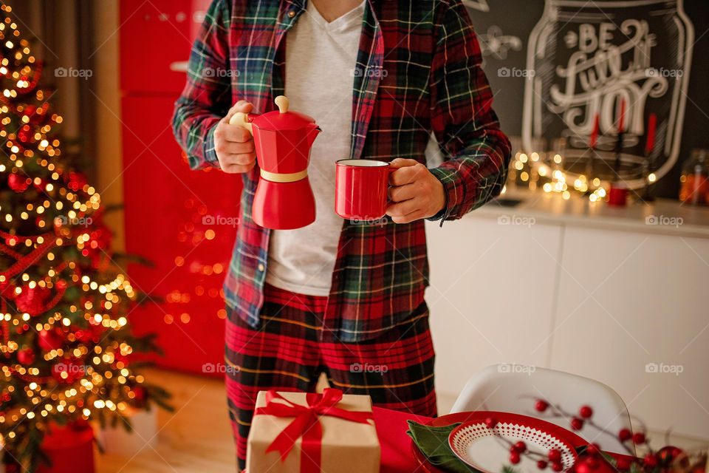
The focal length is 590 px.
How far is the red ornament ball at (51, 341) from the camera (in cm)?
177.5
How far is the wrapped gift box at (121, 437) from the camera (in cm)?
219.5
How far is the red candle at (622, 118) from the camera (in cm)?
262.5
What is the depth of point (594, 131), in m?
2.617
